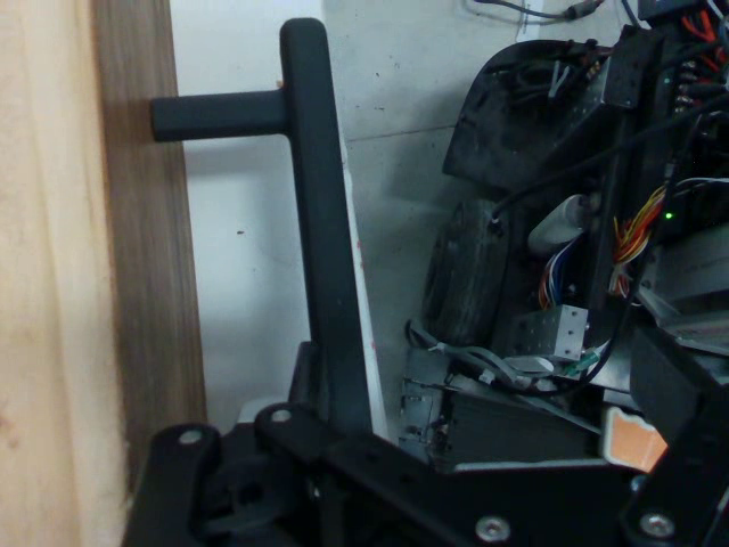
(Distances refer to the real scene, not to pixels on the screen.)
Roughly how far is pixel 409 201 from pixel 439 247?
0.292 feet

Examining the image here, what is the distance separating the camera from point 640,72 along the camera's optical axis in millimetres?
540

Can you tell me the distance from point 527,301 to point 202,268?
1.483 ft

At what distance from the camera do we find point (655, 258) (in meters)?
0.549

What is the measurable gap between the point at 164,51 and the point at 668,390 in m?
0.191

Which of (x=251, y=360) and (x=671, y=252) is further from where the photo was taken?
(x=671, y=252)

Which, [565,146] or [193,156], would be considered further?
[565,146]

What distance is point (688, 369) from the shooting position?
6.10 inches

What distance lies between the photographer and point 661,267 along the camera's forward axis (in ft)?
1.814

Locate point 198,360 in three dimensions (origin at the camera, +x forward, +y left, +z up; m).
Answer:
(0.246, 0.059, -0.031)

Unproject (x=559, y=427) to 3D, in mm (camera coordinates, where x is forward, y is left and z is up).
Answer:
(658, -185, -148)

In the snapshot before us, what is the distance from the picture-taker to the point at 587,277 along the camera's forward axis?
56.3 centimetres

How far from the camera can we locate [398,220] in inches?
31.59

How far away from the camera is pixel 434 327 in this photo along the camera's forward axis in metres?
0.699

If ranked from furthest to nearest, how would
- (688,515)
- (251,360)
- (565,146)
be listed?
(565,146) → (251,360) → (688,515)

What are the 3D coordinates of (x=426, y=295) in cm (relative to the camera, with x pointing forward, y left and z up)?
(76.0, -6.8, -2.6)

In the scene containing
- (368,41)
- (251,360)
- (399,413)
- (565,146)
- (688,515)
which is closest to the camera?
(688,515)

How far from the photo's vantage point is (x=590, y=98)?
57.3 cm

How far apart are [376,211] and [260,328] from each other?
0.552 meters

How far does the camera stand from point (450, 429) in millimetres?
660

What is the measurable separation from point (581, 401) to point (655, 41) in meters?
0.319

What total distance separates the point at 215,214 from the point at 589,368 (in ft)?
1.417
